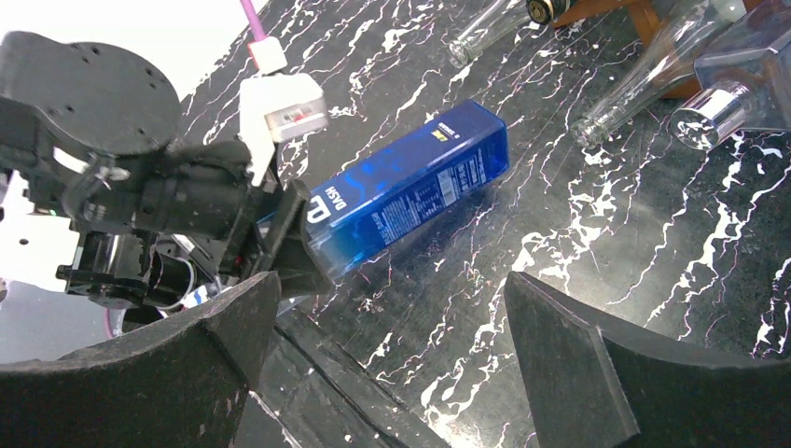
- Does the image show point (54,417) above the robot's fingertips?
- No.
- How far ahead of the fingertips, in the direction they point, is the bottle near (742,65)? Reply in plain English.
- The gripper's remaining advance to be level with the bottle near (742,65) is 15 cm.
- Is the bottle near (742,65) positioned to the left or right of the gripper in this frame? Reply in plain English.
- From the hand's current position, the bottle near (742,65) is to the right.
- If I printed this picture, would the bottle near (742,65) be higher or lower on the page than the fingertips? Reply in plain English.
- The bottle near (742,65) is higher in the picture.
